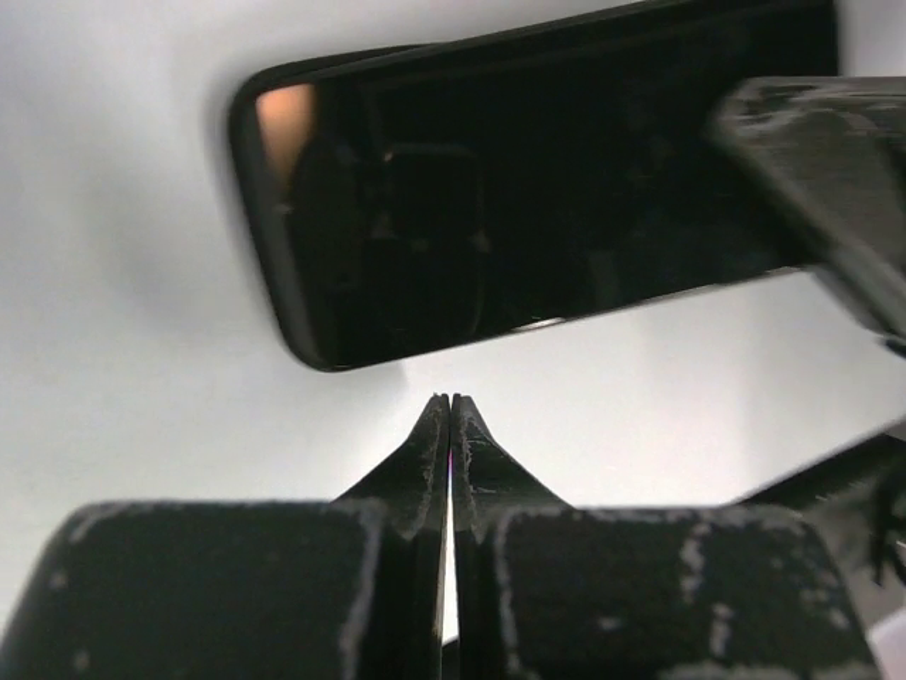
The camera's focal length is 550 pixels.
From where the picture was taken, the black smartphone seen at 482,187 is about 5.9 inches away.
